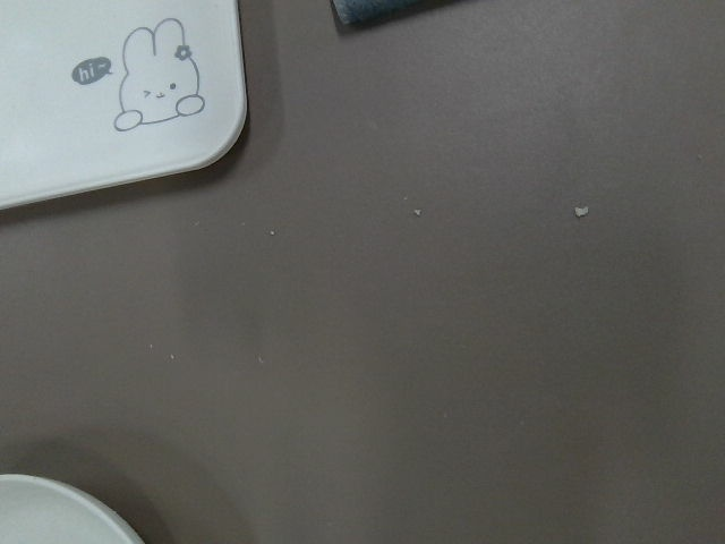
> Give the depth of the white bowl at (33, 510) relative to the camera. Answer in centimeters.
Approximately 28.8 cm.
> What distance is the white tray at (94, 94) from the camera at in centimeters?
Roughly 31.9 cm from the viewpoint.
